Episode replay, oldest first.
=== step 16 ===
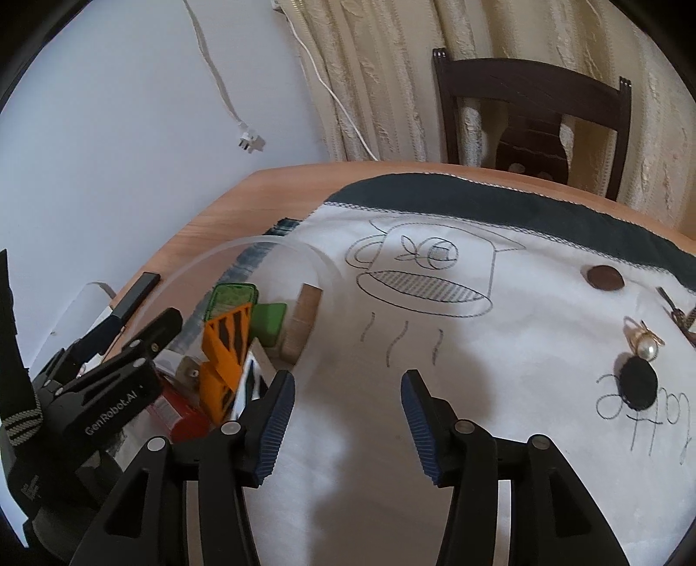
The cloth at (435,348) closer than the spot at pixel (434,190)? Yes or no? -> yes
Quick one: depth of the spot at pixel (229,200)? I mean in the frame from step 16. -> I'd estimate 0.495 metres.
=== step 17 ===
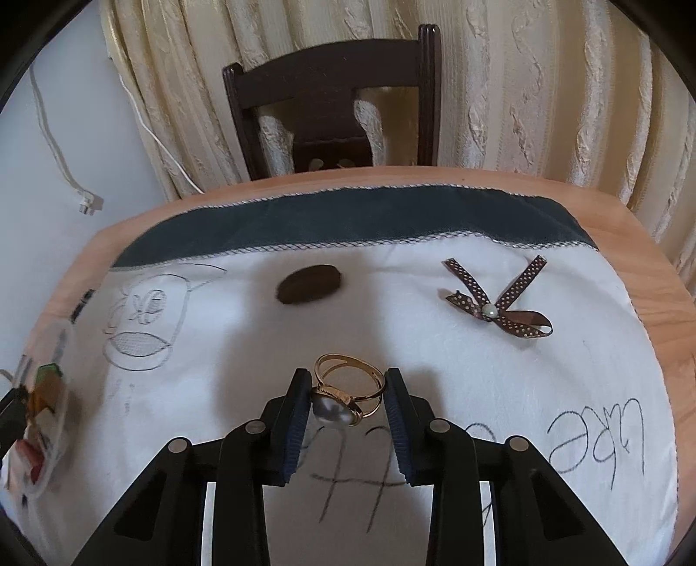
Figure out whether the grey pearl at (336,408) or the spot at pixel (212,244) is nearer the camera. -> The grey pearl at (336,408) is nearer.
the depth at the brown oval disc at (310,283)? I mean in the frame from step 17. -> I'd say 0.175 metres.
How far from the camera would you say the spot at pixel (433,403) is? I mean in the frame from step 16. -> Estimated at 0.089 metres.
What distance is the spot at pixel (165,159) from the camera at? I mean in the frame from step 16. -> I'd say 0.407 metres.
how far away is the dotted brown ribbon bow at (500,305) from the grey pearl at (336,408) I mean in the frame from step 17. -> Roughly 0.127 metres in a straight line.
